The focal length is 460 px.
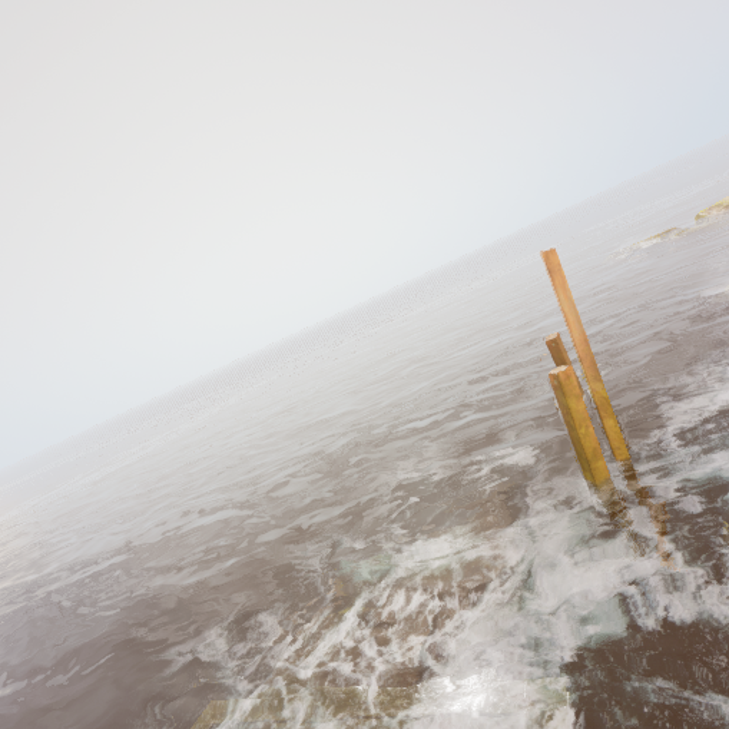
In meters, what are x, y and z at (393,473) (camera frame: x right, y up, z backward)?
(1.18, -4.32, -18.45)

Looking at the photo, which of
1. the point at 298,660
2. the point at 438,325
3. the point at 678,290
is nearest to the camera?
the point at 298,660

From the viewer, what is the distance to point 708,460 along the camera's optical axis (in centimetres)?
1048

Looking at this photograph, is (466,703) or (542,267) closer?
(466,703)

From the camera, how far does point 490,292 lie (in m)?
64.6

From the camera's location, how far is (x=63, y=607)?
21237 millimetres

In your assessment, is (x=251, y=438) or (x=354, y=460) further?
(x=251, y=438)

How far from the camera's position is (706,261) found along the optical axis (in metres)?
27.3

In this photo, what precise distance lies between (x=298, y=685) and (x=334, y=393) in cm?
3404

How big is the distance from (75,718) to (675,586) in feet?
48.7

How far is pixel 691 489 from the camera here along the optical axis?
9.89 m

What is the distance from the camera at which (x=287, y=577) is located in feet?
47.6

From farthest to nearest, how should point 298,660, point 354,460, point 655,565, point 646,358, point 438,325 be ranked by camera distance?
point 438,325, point 354,460, point 646,358, point 298,660, point 655,565

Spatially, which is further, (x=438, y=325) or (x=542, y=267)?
(x=542, y=267)

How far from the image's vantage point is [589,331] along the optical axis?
80.6 ft

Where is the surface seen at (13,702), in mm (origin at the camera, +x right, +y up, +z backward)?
(-10824, -10442, -15160)

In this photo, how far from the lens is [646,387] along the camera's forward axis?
603 inches

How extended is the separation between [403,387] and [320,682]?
78.7 ft

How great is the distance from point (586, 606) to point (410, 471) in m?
9.68

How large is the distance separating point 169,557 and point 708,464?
813 inches

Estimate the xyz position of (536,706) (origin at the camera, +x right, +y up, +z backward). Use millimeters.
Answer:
(2343, -4628, -6314)

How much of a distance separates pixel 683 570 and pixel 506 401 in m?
12.3

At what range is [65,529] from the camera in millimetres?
38935
